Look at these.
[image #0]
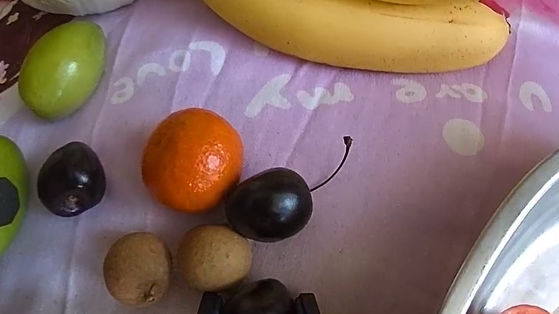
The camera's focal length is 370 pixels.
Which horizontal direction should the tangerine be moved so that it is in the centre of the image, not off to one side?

right

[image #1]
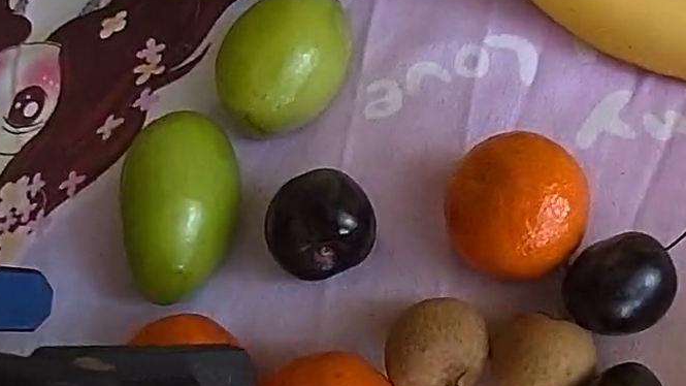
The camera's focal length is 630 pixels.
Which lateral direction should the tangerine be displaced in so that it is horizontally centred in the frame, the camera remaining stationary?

left

